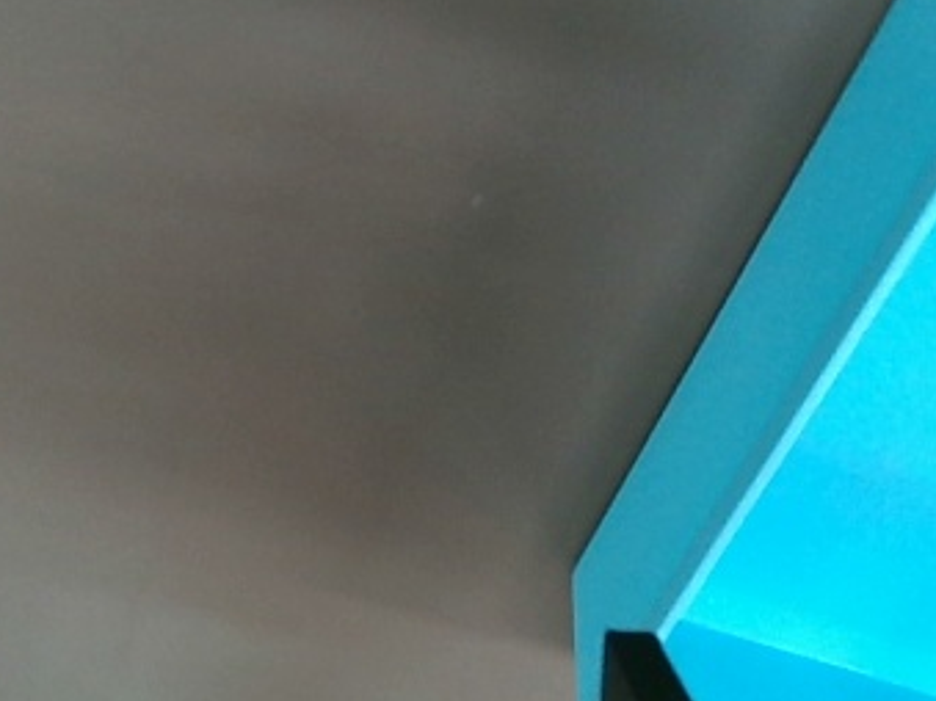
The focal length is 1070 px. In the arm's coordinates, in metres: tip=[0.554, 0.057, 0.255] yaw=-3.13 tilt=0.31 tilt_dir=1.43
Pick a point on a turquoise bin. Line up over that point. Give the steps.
Turquoise bin: at (923, 528)
Where the gripper would land: (363, 144)
Error right in the image ≈ 0.241 m
Error up in the image ≈ -0.175 m
Image right, in the arm's axes = (cos(yaw), sin(yaw)) = (cos(-3.13), sin(-3.13)) = (-1.000, -0.012)
Image up, in the arm's axes = (-sin(yaw), cos(yaw)) = (0.012, -1.000)
Move = error right * image right + error up * image up = 0.241 * (-1.000, -0.012) + (-0.175) * (0.012, -1.000) = (-0.243, 0.172) m
New position = tip + move = (0.554, 0.057) + (-0.243, 0.172) = (0.311, 0.229) m
Length of the move = sqrt((-0.243)^2 + 0.172^2) = 0.298 m
Lined up before moving (within 0.02 m)? 0.298 >= 0.02, so no
